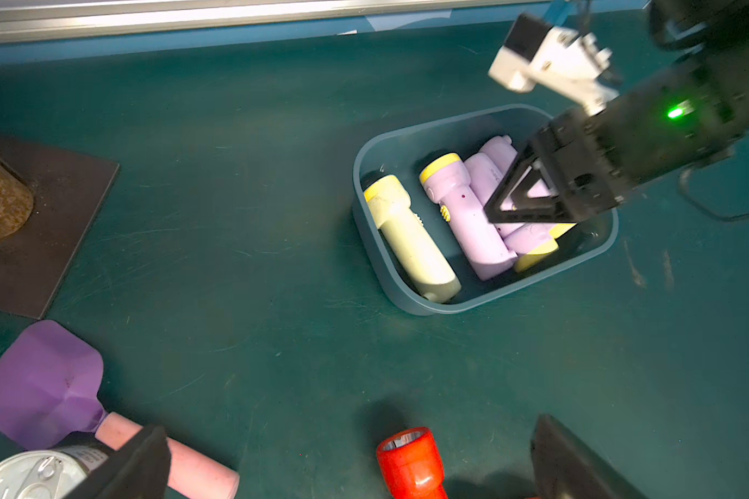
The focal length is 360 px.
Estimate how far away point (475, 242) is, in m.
0.340
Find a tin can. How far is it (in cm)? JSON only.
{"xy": [26, 484], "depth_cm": 20.4}
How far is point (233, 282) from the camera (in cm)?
32.3
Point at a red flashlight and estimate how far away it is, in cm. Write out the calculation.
Pixel: (406, 455)
Endpoints: (386, 484), (443, 470)
Apparent size = √((443 − 386)² + (484 − 470)²) = 59 px
Real size ≈ 4.1 cm
Depth = focal length × real size / apparent size = 360 × 4.1 / 59 = 25.0 cm
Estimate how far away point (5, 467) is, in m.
0.204
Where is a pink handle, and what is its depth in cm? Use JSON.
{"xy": [207, 482], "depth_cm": 24.4}
